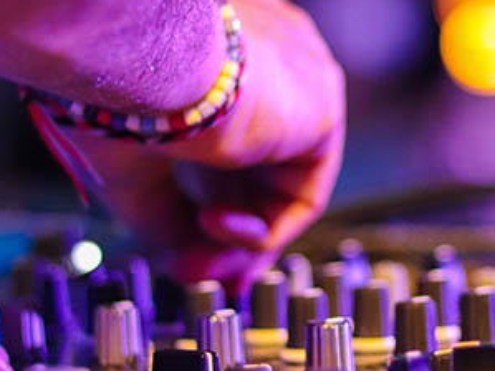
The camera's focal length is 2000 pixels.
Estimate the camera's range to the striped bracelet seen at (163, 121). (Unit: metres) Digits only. 0.578
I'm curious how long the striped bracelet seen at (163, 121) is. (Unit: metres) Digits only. 0.061
